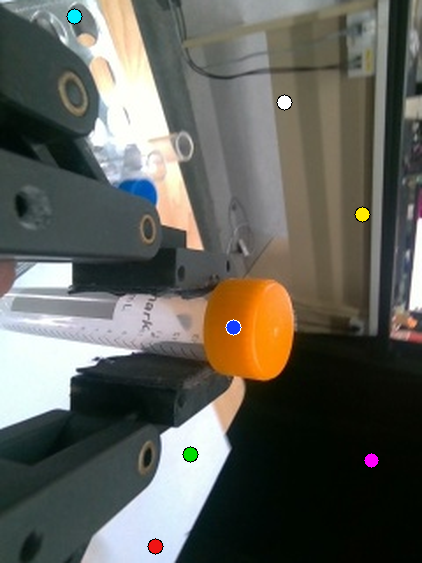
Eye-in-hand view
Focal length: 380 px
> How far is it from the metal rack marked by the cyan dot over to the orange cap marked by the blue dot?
About 18.8cm
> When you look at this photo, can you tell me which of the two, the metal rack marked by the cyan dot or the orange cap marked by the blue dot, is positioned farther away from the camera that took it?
The metal rack
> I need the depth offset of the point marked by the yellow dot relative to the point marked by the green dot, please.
About 100.0cm
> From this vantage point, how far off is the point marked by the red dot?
About 43.9cm
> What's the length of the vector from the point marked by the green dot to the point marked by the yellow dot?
About 127.1cm
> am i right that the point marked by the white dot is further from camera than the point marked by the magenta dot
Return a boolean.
True
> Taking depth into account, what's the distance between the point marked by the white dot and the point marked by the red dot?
About 139.7cm
